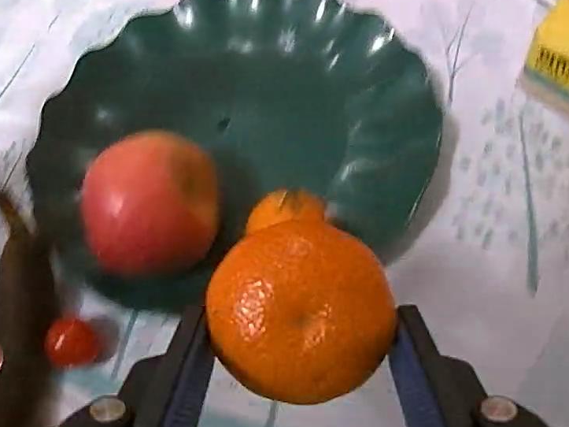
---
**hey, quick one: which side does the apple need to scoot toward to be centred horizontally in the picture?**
right

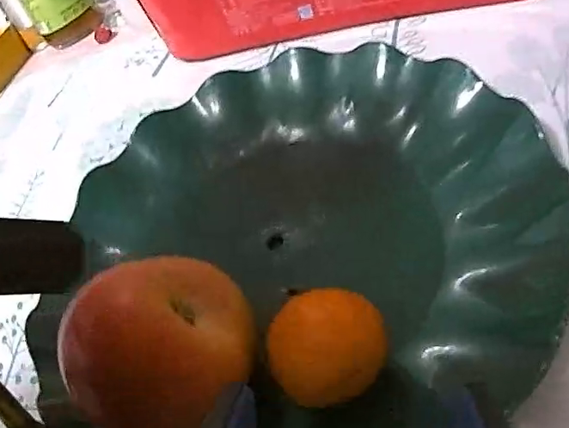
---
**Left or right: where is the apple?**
left

